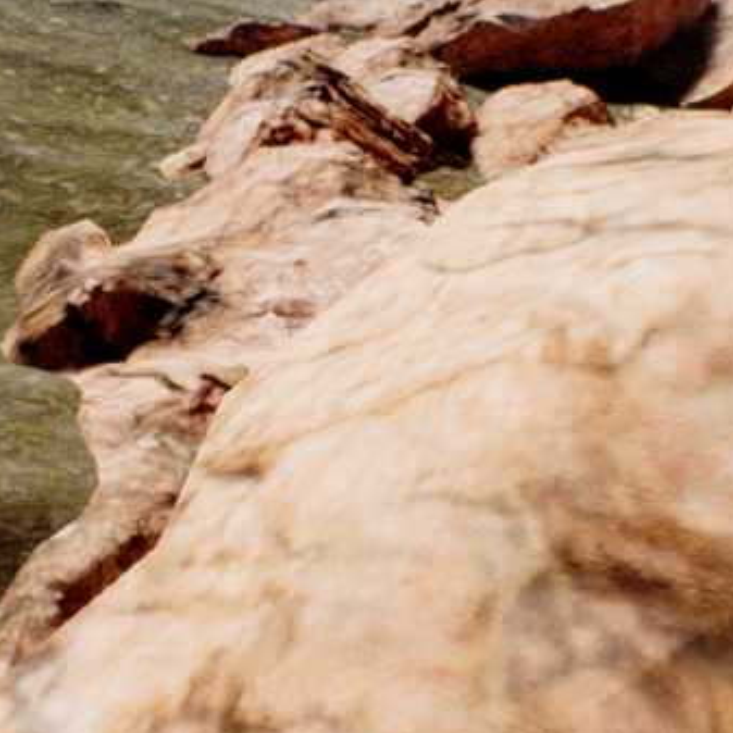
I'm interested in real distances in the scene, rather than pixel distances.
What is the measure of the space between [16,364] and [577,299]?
71.0 feet

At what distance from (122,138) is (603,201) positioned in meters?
43.3

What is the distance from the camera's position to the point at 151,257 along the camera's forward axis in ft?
86.8

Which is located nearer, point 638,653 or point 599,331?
point 638,653

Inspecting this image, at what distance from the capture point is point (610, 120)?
59132 millimetres

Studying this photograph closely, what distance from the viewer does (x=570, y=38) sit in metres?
73.9

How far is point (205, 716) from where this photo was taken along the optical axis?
131 inches

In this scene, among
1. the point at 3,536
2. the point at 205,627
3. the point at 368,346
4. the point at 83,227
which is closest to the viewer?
the point at 205,627

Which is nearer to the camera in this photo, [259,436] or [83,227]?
[259,436]

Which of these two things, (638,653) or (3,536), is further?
(3,536)

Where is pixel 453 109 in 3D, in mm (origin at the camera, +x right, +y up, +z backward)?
(6365, 19866, -54160)

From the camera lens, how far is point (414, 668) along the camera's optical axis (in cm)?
319

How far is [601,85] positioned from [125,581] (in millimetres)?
80701

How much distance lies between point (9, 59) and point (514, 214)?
58.3m

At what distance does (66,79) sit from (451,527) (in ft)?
187

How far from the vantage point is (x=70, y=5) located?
214 ft

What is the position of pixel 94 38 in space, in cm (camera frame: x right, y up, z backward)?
(-2545, 3083, -6040)

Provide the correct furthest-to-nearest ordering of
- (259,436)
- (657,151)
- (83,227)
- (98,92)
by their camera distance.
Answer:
(98,92) > (83,227) > (657,151) > (259,436)

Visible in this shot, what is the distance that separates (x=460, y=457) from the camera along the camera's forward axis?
400 centimetres

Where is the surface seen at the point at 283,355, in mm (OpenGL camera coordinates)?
(-825, 118, -6649)

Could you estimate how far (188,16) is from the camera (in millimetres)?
71942

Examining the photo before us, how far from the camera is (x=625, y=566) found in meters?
3.26

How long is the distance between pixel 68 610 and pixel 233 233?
63.2ft
